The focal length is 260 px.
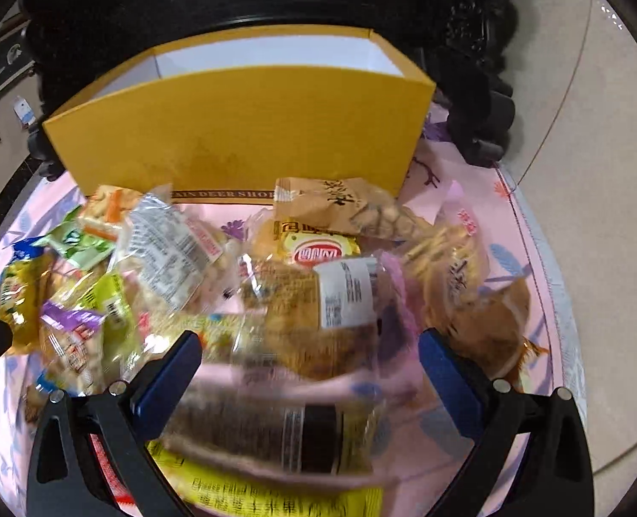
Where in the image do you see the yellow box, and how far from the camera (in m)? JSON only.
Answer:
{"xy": [238, 135], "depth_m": 0.153}

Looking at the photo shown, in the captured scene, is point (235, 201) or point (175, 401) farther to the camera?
point (235, 201)

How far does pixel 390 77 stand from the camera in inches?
4.57

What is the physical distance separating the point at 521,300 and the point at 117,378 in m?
0.23

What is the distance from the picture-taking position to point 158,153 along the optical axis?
0.16 m

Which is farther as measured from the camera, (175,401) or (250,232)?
(250,232)

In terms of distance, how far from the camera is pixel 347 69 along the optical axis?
0.378 ft

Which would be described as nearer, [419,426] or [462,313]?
[462,313]

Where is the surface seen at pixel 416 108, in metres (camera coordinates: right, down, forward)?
(0.060, -0.091, 0.132)

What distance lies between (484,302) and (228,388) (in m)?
0.13

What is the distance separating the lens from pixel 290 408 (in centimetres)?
11.0

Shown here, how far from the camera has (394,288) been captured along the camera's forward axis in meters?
0.13

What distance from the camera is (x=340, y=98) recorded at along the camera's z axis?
131 mm

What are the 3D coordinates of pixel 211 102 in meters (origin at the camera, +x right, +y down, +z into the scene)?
(-0.065, -0.096, 0.130)

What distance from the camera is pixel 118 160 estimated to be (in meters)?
0.16

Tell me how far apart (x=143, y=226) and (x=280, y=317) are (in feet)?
0.36

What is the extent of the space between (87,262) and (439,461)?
0.29 meters

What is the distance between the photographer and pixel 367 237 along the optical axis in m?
0.16
